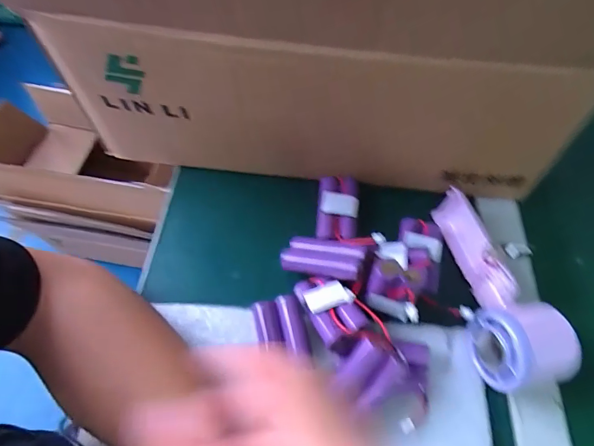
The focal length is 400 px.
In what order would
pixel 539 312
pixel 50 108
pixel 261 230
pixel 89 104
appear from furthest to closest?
pixel 50 108 → pixel 261 230 → pixel 89 104 → pixel 539 312

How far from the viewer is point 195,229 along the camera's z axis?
0.451m

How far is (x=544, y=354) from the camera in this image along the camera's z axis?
27.8cm

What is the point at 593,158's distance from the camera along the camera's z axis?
0.459 m

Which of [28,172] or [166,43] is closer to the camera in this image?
[166,43]

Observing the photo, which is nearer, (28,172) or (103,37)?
(103,37)

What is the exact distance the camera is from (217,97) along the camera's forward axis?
0.956 feet

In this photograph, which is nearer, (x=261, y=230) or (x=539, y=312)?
(x=539, y=312)

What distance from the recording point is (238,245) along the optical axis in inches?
18.15

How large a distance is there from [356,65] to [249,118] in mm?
90

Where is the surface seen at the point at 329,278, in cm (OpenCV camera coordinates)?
(2.7, 4.4, 32.6)

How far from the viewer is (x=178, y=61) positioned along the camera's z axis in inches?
10.69

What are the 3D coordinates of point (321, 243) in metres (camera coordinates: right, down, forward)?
(0.022, 0.017, 0.346)

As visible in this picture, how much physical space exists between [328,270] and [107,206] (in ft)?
2.181

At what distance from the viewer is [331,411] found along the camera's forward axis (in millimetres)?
268

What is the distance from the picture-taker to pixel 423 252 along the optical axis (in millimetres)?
323

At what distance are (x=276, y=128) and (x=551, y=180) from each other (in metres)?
0.392

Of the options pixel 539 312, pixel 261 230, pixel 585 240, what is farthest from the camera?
pixel 585 240

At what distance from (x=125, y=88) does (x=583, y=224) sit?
0.548 metres

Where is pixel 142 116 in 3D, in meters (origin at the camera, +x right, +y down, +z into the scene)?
(-0.123, -0.086, 0.338)

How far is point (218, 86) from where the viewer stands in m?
0.279

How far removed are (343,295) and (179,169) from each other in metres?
0.213

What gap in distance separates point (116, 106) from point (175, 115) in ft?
0.155
